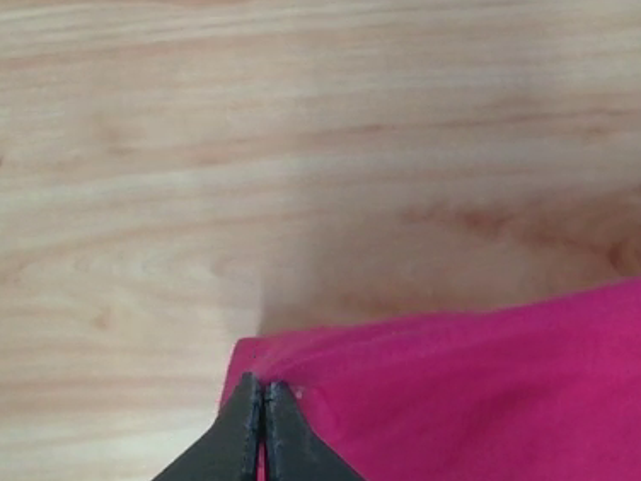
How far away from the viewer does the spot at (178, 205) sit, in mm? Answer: 292 millimeters
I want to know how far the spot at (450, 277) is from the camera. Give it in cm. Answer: 28.5 centimeters
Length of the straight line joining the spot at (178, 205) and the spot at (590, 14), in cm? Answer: 19.0 centimeters
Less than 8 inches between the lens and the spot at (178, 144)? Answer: no
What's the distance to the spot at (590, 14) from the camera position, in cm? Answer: 29.3 centimeters
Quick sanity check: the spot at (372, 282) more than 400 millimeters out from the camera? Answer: no
